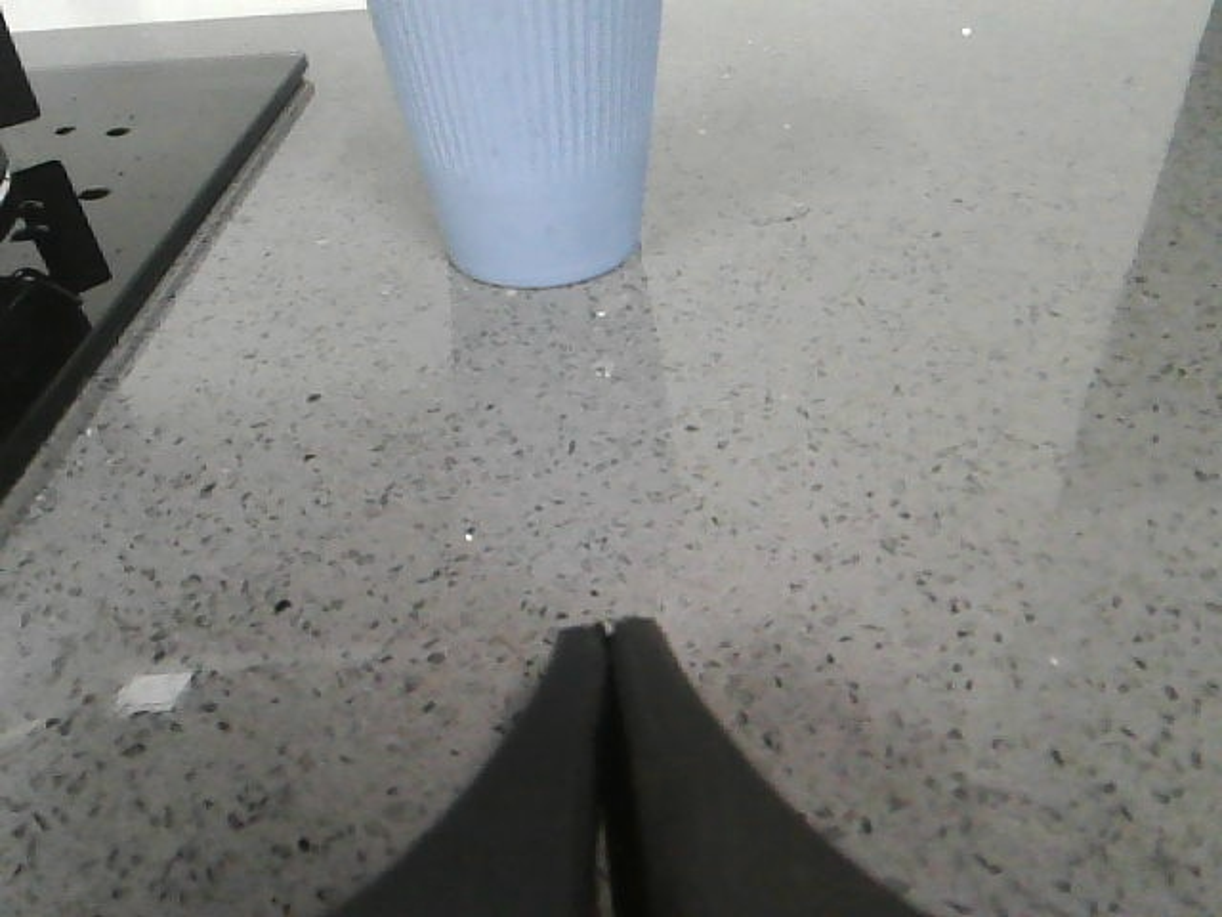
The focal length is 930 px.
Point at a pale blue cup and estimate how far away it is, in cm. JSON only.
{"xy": [524, 94], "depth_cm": 21.1}
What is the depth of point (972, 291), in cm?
24.4
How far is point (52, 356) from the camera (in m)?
0.229
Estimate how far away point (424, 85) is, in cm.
20.6
